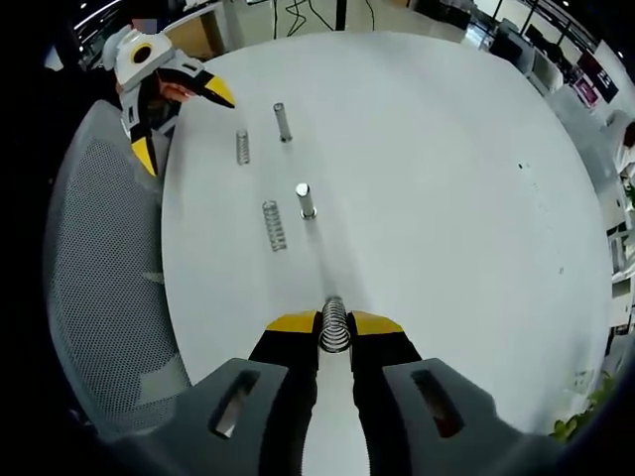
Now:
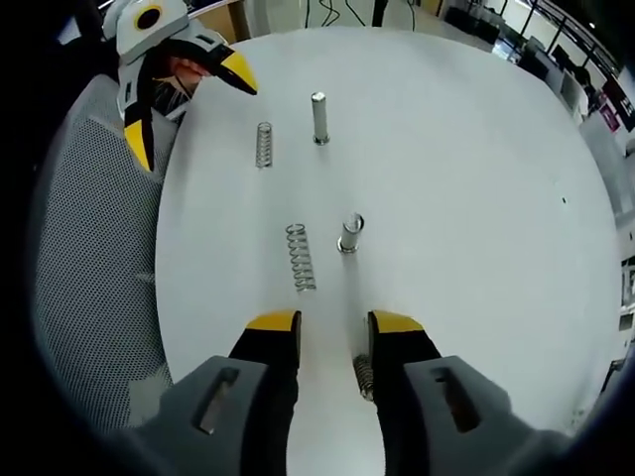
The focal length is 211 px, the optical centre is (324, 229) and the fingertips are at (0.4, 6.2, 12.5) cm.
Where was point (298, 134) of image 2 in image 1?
[268, 136]
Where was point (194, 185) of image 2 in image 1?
[190, 187]
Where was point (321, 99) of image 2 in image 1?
[281, 108]
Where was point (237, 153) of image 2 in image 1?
[222, 155]
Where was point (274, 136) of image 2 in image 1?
[249, 139]
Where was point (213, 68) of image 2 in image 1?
[198, 90]
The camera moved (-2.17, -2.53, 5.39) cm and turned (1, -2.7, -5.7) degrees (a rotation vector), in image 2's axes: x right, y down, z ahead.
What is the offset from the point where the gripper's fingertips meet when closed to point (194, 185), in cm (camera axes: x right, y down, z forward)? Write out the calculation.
In image 1: (190, 187)
Lens distortion: too large to triangulate
Depth ≈ 19.8 cm
Right of the camera ≈ -14.4 cm
Down from the camera ≈ -4.8 cm
Offset = (right, down, depth) − fingertips = (-14.4, -4.8, 19.8) − (0.4, 6.2, 12.5) = (-14.8, -11.0, 7.3) cm
Would the fingertips close on that exact spot? no
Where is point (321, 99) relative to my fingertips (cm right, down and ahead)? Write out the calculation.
In image 1: (281, 108)
Lens distortion: too large to triangulate
Depth ≈ 15.0 cm
Right of the camera ≈ -0.2 cm
Down from the camera ≈ -10.7 cm
Offset = (right, down, depth) − fingertips = (-0.2, -10.7, 15.0) − (0.4, 6.2, 12.5) = (-0.6, -16.9, 2.5) cm
Would the fingertips close on that exact spot? no
